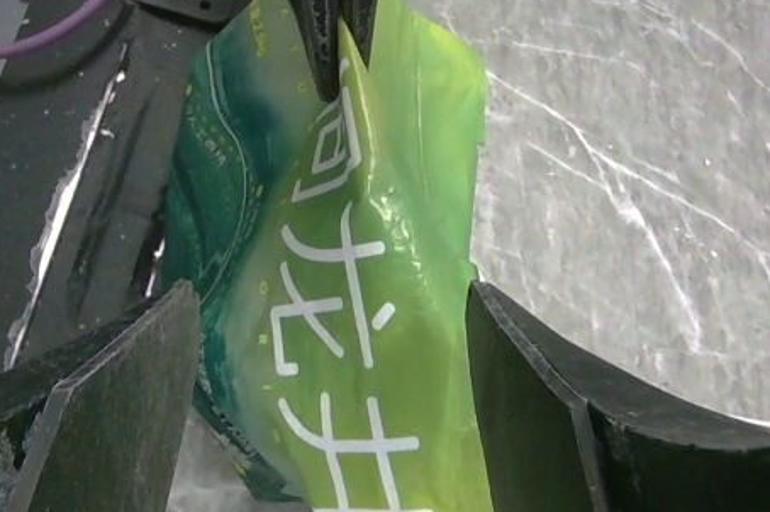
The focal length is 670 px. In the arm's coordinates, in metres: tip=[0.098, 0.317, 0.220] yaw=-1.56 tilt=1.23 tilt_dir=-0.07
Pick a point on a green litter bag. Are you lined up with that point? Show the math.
Green litter bag: pixel (319, 217)
Going straight down, the gripper lands at: (313, 322)
Offset right in the picture ≈ 0.000 m
Offset up in the picture ≈ 0.027 m
Picture right, in the arm's axes = (cos(yaw), sin(yaw)) = (cos(-1.56), sin(-1.56)) = (0.011, -1.000)
Picture up, in the arm's axes = (-sin(yaw), cos(yaw)) = (1.000, 0.011)
Move = offset right × picture right + offset up × picture up = 0.000 × (0.011, -1.000) + 0.027 × (1.000, 0.011) = (0.027, 0.000) m
Target = tip + move = (0.098, 0.317) + (0.027, 0.000) = (0.125, 0.317) m
Length of the move = √(0.027² + 0.000²) = 0.027 m
Lined up (within 0.02 m)? 0.027 ≥ 0.02, so no
